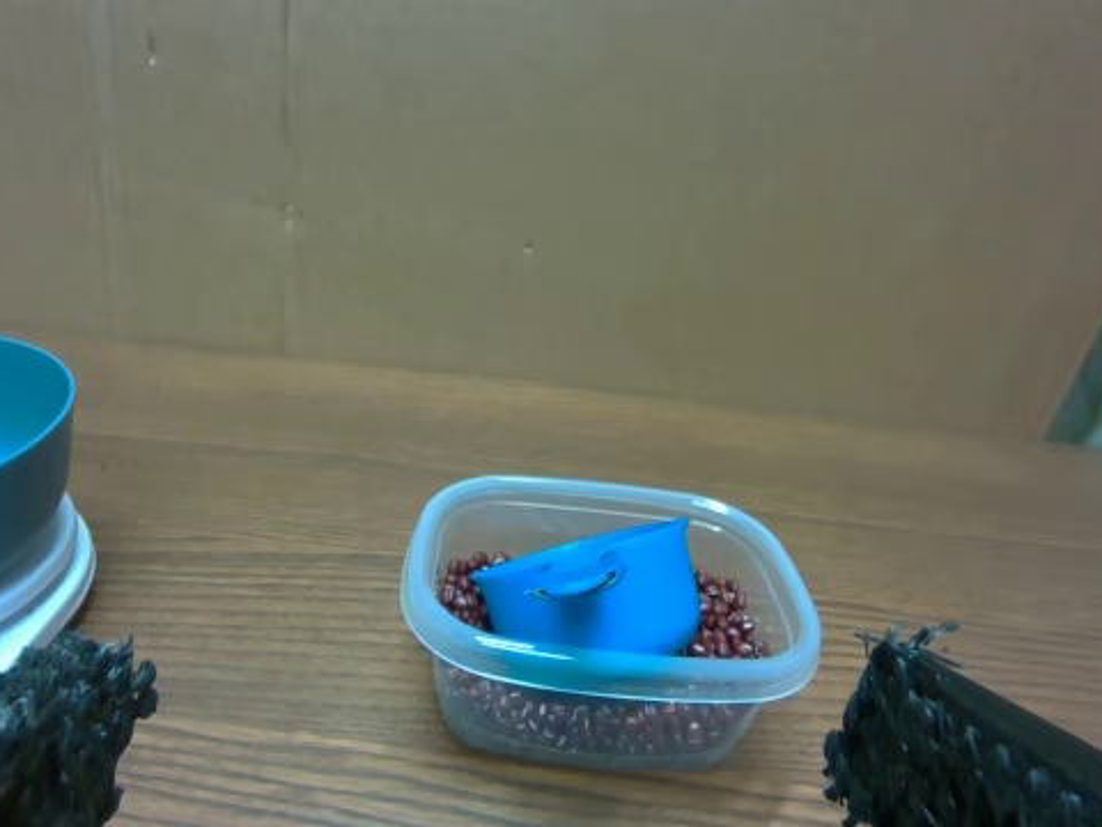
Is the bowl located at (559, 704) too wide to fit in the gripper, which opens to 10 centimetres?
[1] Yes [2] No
1
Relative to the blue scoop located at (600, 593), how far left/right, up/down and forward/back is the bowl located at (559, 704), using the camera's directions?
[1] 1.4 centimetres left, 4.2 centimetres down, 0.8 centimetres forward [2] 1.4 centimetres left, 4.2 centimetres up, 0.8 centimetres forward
1
